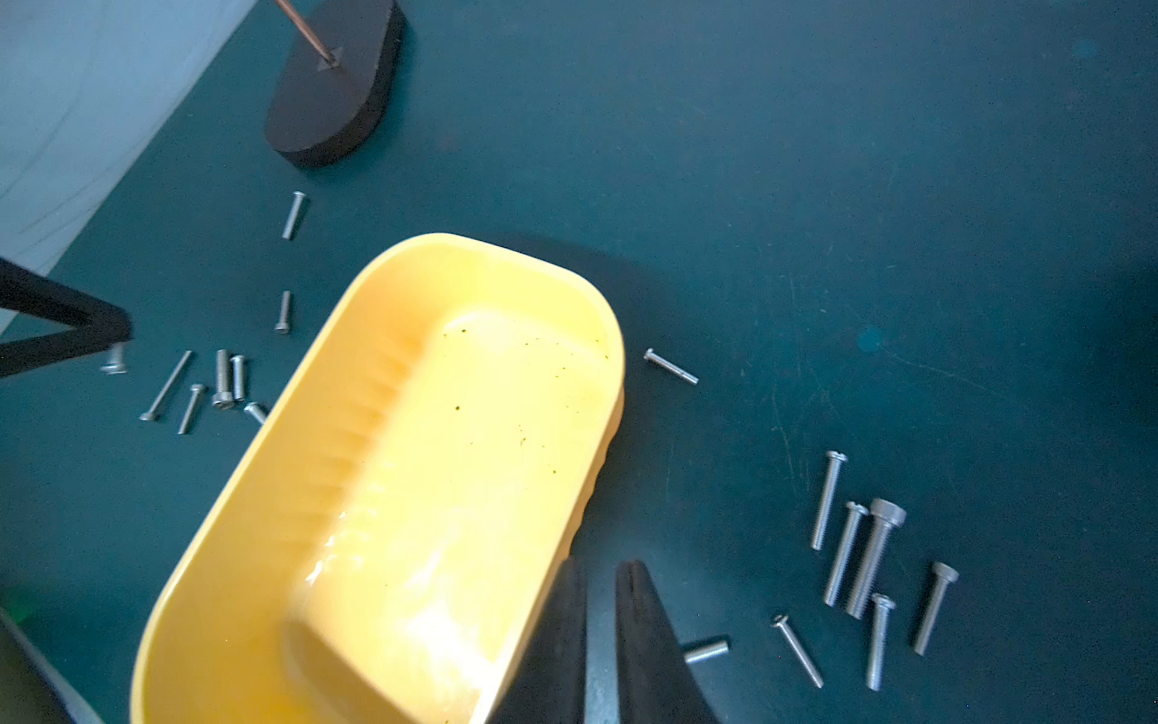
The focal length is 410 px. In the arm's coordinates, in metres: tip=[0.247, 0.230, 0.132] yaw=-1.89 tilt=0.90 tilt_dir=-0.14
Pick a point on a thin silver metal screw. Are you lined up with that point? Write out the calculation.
Thin silver metal screw: at (781, 619)
Spot straight below the gripper: (638, 570)
Gap right in the picture ≈ 0.063 m
Gap up in the picture ≈ -0.018 m
Picture right, in the arm's axes = (cos(yaw), sin(yaw)) = (cos(-1.89), sin(-1.89)) = (-0.314, -0.949)
Picture up, in the arm's axes = (-sin(yaw), cos(yaw)) = (0.949, -0.314)
Move = gap right × picture right + gap up × picture up = 0.063 × (-0.314, -0.949) + (-0.018) × (0.949, -0.314) = (-0.037, -0.054) m
Goal = tip + move = (0.247, 0.230) + (-0.037, -0.054) = (0.210, 0.176) m
Distance to move = √((-0.037)² + (-0.054)²) = 0.065 m
Lined up (within 0.02 m)? 0.065 ≥ 0.02, so no
